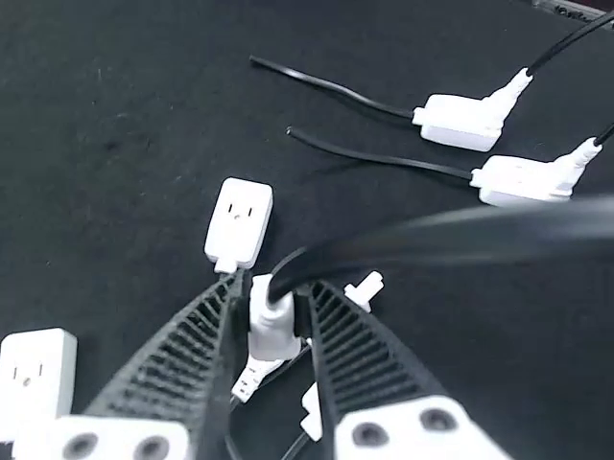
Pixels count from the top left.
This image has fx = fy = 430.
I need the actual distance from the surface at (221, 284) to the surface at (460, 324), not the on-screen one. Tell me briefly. Somewhere around 16.8 cm.
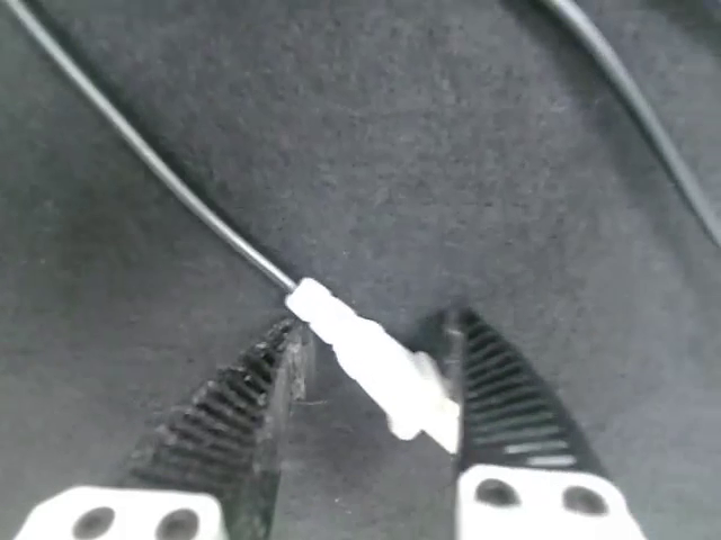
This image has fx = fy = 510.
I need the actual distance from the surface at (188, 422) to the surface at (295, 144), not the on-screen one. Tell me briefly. Somewhere around 5.7 cm.
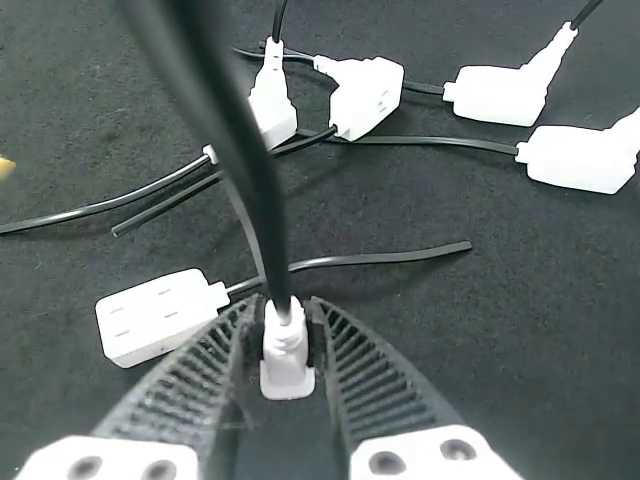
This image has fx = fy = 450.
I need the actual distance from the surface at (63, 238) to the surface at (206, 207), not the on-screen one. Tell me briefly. Somewhere around 7.7 cm.
